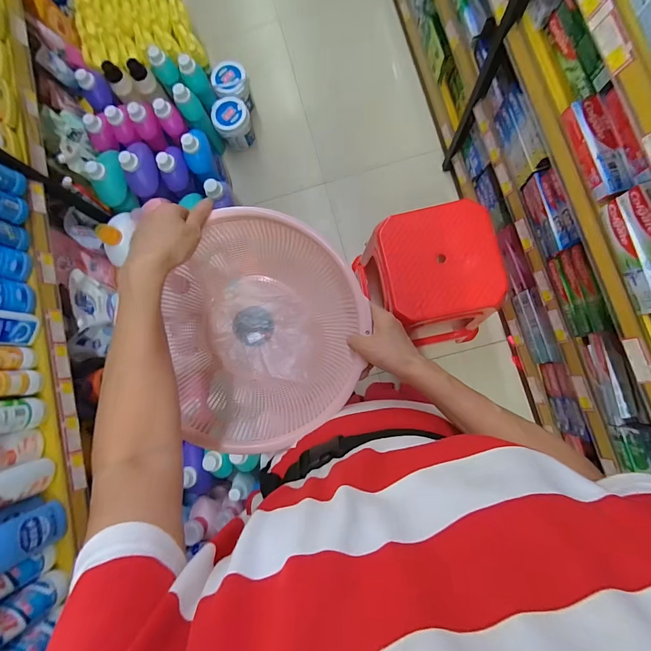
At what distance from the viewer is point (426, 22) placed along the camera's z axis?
1251 mm

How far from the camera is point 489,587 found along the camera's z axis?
18.2 cm

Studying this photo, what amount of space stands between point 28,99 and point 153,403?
129.2 cm

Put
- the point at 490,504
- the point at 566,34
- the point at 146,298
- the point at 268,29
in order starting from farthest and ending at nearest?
1. the point at 268,29
2. the point at 566,34
3. the point at 146,298
4. the point at 490,504

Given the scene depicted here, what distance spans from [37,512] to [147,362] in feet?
2.601

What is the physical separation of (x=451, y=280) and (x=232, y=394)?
23.77 inches

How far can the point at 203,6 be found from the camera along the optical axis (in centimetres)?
184.0

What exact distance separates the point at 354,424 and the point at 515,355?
1022 mm

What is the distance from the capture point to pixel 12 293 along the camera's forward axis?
87.6 cm

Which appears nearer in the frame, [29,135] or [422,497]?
[422,497]

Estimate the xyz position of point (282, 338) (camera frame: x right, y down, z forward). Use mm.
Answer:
(-67, 20, 548)

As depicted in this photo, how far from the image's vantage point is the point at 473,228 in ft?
2.912

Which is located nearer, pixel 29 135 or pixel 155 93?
pixel 29 135

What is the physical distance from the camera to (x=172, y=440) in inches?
13.00

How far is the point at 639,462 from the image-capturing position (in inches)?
31.51

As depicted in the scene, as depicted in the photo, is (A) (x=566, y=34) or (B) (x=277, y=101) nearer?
(A) (x=566, y=34)

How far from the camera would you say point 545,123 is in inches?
30.63

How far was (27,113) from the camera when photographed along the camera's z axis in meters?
1.055

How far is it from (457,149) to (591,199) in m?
0.673

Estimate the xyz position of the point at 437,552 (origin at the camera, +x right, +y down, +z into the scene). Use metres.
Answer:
(0.067, 0.135, 0.208)

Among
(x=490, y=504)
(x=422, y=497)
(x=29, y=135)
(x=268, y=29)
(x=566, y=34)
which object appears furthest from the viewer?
(x=268, y=29)

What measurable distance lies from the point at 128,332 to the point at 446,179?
135.9cm

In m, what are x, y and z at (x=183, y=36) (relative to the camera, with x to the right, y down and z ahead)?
(-0.552, -1.124, 1.362)
